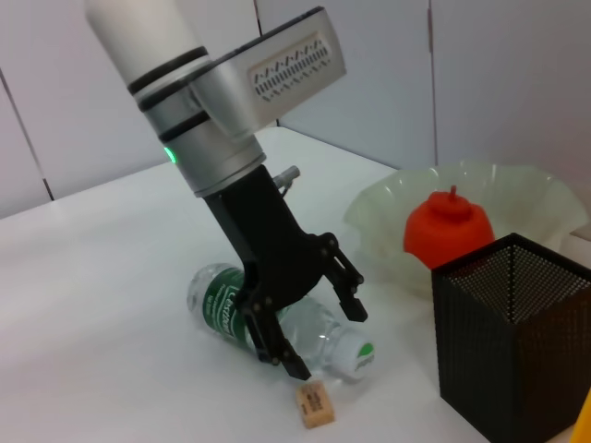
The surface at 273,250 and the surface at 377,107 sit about forty-four centimetres from each other.
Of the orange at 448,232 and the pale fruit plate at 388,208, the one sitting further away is the pale fruit plate.
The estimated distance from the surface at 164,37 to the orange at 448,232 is thirty-one centimetres.
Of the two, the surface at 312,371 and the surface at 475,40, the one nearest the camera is the surface at 312,371.
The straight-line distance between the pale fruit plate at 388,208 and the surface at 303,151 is thirty-two centimetres.
